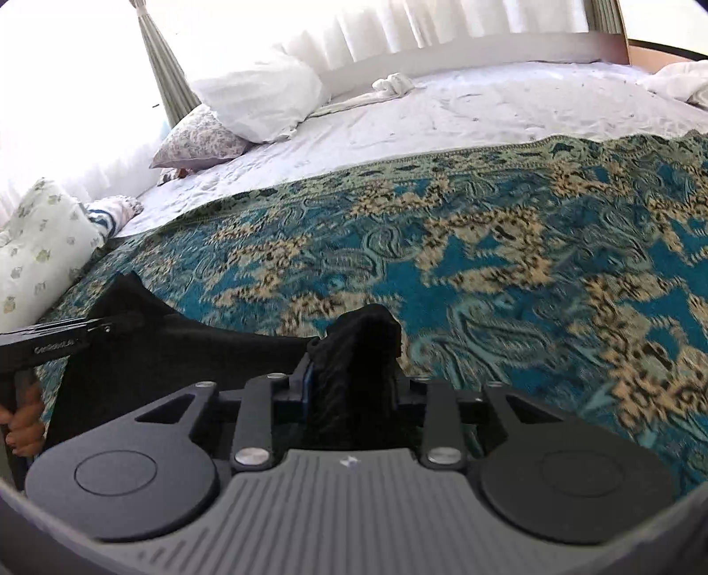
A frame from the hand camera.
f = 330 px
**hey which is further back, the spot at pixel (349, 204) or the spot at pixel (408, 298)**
The farther one is the spot at pixel (349, 204).

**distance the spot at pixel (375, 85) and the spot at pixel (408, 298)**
I get 103.8 centimetres.

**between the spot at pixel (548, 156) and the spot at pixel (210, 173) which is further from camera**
Probably the spot at pixel (210, 173).

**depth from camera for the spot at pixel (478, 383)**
The depth is 16.1 centimetres.

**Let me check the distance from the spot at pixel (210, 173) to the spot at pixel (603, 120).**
~101.9 centimetres

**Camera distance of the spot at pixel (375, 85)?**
I'd estimate 100.1 centimetres.

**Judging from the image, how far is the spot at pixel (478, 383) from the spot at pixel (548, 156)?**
roughly 31.9 centimetres

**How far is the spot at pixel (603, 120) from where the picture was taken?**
Estimated at 37.3 centimetres.

